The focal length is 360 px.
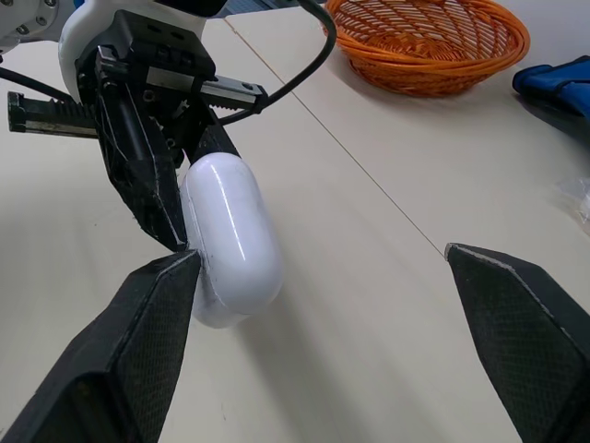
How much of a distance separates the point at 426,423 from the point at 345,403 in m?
0.05

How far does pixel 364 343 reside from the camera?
246 millimetres

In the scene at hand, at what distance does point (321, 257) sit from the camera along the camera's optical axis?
294mm

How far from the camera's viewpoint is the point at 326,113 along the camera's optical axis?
0.45 meters

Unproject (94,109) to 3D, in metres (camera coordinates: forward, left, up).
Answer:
(0.146, 0.082, 0.046)

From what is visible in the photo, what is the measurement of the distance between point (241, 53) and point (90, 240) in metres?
0.37

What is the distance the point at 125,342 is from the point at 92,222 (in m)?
0.27

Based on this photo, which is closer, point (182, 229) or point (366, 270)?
point (182, 229)

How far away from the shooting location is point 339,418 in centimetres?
21.2

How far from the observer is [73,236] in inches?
10.90

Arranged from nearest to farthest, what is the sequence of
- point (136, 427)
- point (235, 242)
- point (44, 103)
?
point (136, 427)
point (235, 242)
point (44, 103)

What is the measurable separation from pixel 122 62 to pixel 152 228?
0.07m

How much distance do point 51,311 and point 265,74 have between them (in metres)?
0.39

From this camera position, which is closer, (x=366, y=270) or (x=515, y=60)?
(x=366, y=270)

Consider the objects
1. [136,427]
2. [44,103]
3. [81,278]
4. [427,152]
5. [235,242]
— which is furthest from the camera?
[427,152]

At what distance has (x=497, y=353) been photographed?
8.0cm

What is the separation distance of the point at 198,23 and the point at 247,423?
21.2 cm

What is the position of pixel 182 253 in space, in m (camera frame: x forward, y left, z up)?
(0.093, 0.029, -0.008)

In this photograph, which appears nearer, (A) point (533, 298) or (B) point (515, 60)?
(A) point (533, 298)

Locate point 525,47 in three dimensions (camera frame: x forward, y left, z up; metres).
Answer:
(0.447, -0.290, 0.217)

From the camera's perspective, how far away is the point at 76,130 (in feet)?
0.50

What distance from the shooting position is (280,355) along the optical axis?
0.769 ft

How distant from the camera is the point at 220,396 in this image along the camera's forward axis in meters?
0.21
